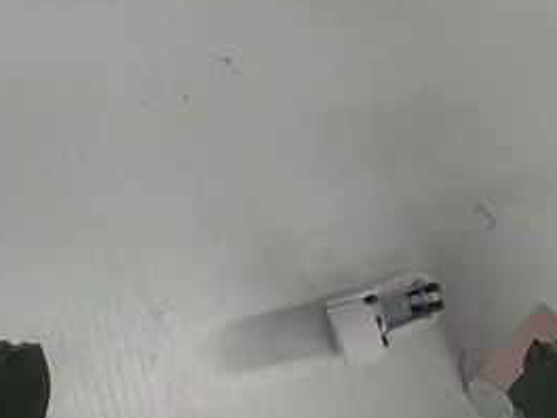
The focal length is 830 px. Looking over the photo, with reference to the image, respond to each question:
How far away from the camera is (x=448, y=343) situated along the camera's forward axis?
0.41 meters

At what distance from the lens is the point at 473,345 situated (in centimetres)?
42.2

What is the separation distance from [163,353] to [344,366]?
8.9 cm

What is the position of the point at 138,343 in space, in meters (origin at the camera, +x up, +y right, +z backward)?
(-0.056, -0.058, -0.341)

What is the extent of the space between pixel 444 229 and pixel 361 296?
7.3cm

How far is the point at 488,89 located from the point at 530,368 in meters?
0.34

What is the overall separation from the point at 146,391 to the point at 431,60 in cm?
23.0

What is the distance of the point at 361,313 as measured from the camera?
36.8cm

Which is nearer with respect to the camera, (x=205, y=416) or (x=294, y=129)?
(x=205, y=416)

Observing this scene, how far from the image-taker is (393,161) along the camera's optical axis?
1.376ft

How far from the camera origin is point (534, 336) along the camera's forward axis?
1.164ft

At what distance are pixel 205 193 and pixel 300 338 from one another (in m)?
0.08

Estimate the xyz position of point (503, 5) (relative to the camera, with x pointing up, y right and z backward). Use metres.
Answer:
(0.115, 0.127, -0.475)

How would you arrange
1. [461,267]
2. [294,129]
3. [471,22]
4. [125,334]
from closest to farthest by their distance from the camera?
1. [125,334]
2. [294,129]
3. [461,267]
4. [471,22]

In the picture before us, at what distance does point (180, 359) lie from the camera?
0.35 meters

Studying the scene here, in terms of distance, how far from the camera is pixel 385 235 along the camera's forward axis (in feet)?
1.34

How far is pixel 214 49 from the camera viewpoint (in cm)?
38.4

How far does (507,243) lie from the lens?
445mm

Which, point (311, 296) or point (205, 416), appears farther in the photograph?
point (311, 296)

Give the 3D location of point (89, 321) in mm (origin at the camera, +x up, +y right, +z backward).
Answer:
(-46, -77, -334)

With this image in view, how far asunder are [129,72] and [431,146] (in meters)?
0.16

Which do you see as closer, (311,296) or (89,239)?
(89,239)

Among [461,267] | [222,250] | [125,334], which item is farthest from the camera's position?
[461,267]
